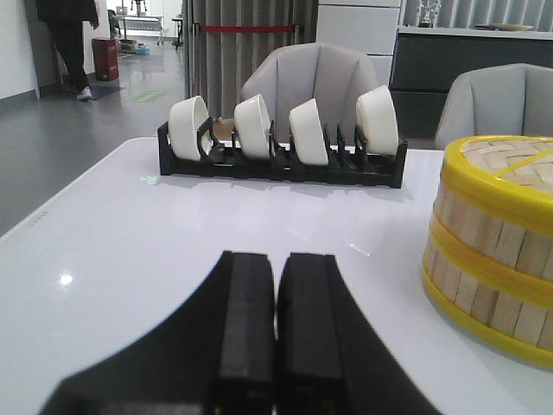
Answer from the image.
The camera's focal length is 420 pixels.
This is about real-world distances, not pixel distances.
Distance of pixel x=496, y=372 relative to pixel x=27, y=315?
Around 40.2 centimeters.
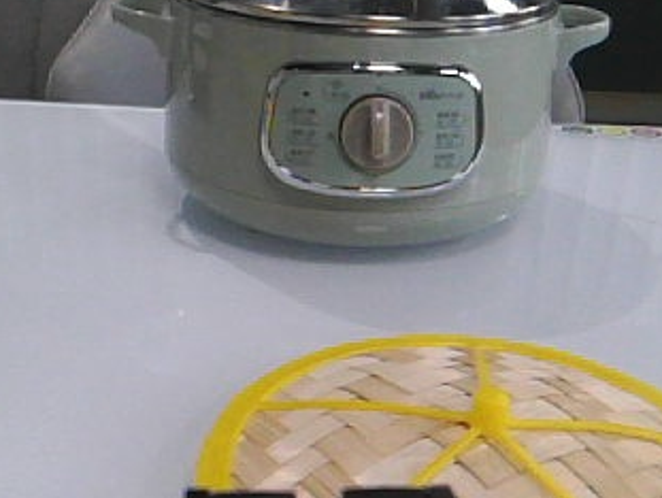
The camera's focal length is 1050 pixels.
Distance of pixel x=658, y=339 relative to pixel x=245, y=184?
Around 23.9 centimeters.
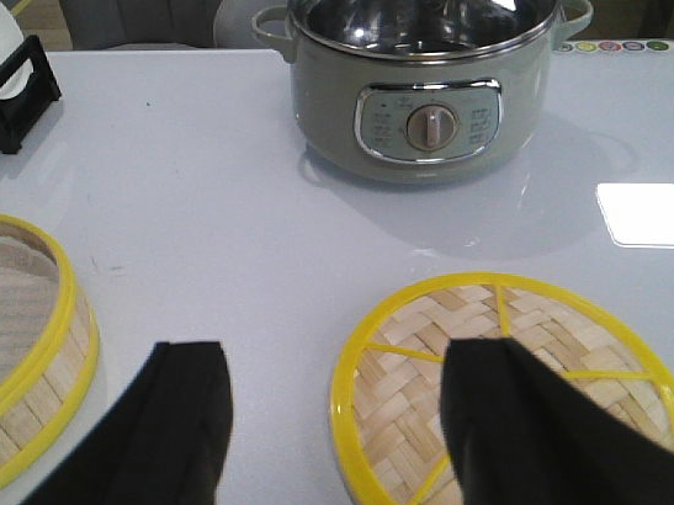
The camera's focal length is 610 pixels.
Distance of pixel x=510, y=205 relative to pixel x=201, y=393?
Around 49.4 centimeters.
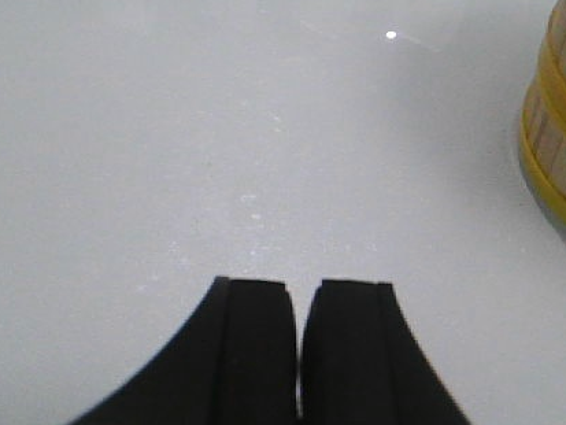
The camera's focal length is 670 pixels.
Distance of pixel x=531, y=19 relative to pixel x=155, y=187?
Around 32.7 centimeters.
